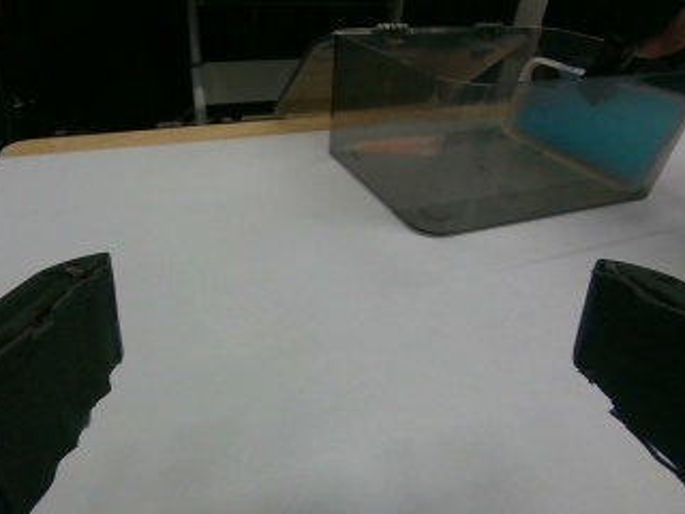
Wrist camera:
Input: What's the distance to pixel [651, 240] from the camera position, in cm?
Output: 33.6cm
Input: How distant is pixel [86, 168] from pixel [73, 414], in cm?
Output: 34.2cm
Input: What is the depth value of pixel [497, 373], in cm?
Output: 22.0cm
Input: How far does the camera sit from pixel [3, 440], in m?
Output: 0.057m
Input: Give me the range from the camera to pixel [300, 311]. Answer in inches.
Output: 9.5in
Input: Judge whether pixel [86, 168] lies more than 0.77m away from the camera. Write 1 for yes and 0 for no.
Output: 0
